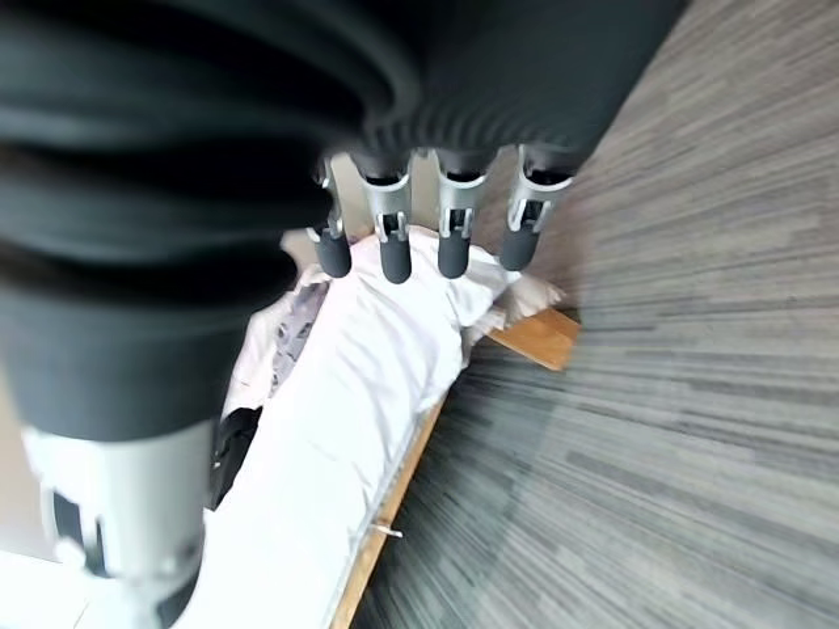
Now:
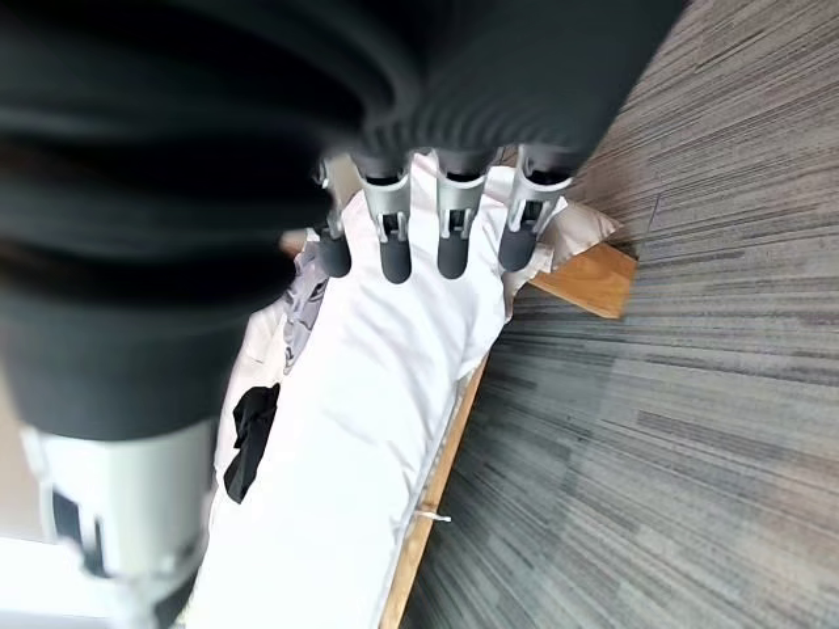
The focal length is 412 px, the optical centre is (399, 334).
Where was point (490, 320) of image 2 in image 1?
[449, 365]
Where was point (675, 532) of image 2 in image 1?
[585, 553]
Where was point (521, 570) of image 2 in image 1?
[463, 588]
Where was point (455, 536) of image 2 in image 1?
[411, 559]
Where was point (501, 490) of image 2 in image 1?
[454, 516]
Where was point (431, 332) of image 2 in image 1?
[399, 367]
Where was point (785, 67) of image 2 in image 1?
[703, 181]
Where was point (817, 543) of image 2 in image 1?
[685, 564]
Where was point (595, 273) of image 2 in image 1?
[543, 332]
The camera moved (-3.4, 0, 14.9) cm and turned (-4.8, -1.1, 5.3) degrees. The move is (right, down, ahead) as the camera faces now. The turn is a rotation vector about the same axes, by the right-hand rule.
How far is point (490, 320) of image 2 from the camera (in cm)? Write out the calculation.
Same point in image 1: (449, 365)
Lens distortion: small
With the camera's turn undone = (449, 365) rotated by (4.8, 1.1, -5.3) degrees = (458, 325)
Parallax in x = 458 - 490 = -32 px
Pixels from centre = 458 - 399 = 59 px
Depth = (focal length * move right - pixels from centre * move ahead) / parallax = (412 * (-3.4) - 59 * 14.9) / (-32) = (-1400.8 - 879.1) / (-32) = -2279.9 / (-32) = 71.2 cm
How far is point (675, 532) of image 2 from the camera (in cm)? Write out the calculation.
Same point in image 1: (585, 553)
Lens distortion: small
With the camera's turn undone = (585, 553) rotated by (4.8, 1.1, -5.3) degrees = (605, 495)
Parallax in x = 605 - 675 = -70 px
Pixels from centre = 605 - 399 = 206 px
Depth = (focal length * move right - pixels from centre * move ahead) / parallax = (412 * (-3.4) - 206 * 14.9) / (-70) = (-1400.8 - 3069.4) / (-70) = -4470.2 / (-70) = 63.9 cm
